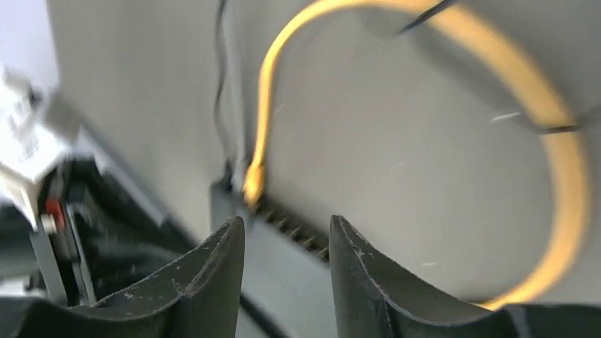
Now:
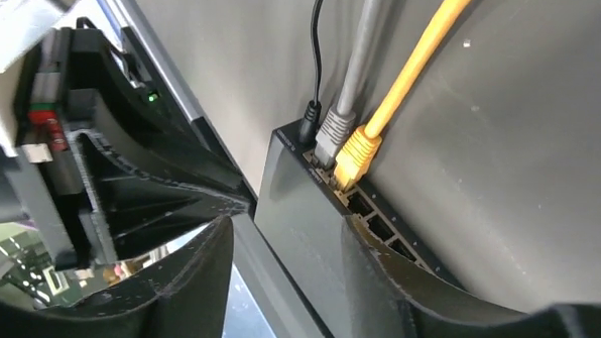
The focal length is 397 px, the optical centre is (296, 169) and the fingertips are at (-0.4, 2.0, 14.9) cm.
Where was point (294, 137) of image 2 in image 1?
[222, 187]
